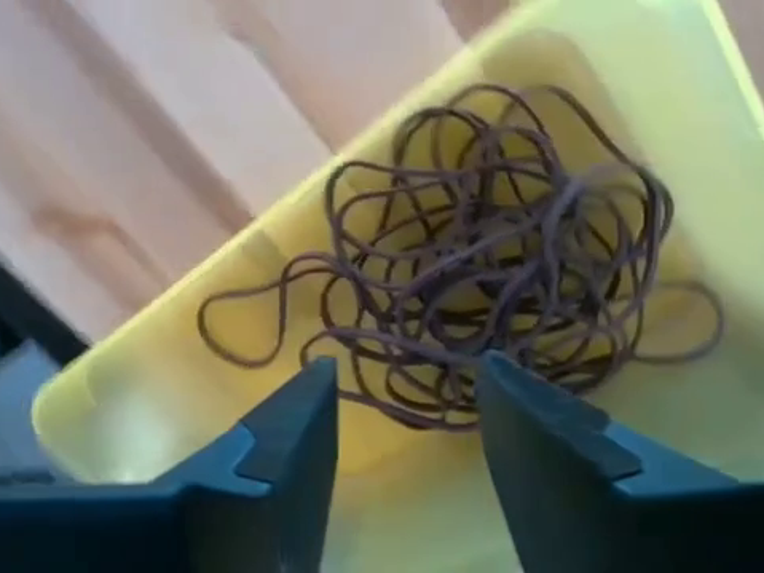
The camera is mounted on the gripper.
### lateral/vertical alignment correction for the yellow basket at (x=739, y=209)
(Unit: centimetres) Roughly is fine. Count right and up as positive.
[10, 3]

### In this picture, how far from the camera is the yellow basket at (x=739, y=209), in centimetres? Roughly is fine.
15

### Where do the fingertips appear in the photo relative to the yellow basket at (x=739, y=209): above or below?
below

